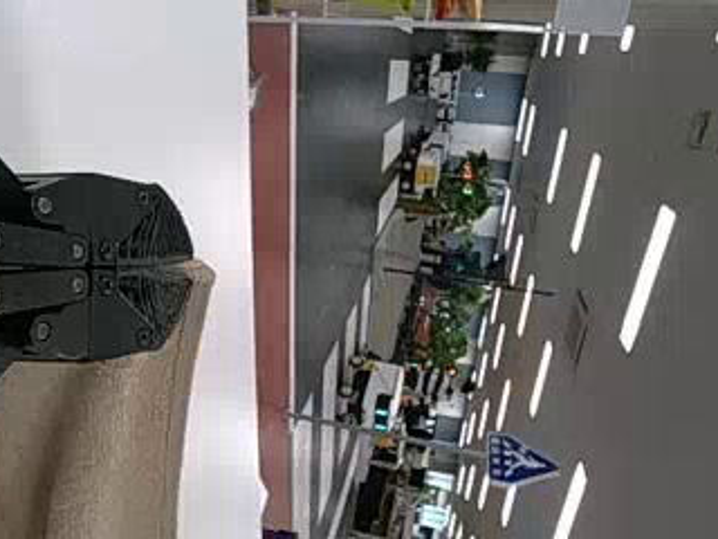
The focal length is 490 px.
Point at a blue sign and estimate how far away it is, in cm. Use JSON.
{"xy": [521, 466], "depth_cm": 333.9}
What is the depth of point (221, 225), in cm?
53.5
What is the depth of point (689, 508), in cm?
303.2
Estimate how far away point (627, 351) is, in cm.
424.2
